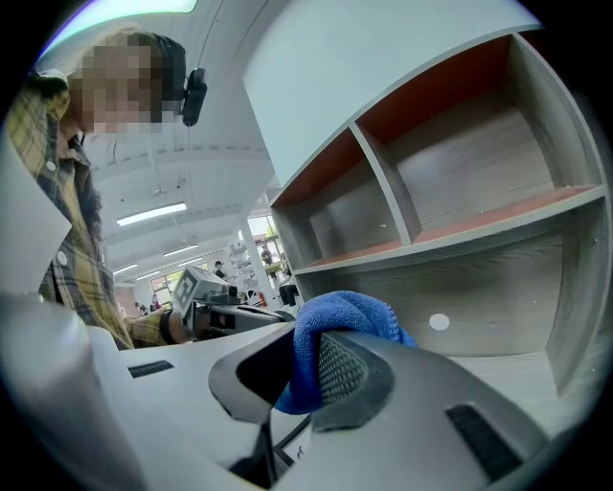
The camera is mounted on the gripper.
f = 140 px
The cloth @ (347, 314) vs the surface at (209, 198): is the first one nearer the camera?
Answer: yes
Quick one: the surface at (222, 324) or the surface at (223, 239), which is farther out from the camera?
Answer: the surface at (223, 239)
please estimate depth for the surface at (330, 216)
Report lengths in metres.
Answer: approximately 0.43 m
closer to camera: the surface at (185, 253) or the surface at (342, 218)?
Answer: the surface at (342, 218)
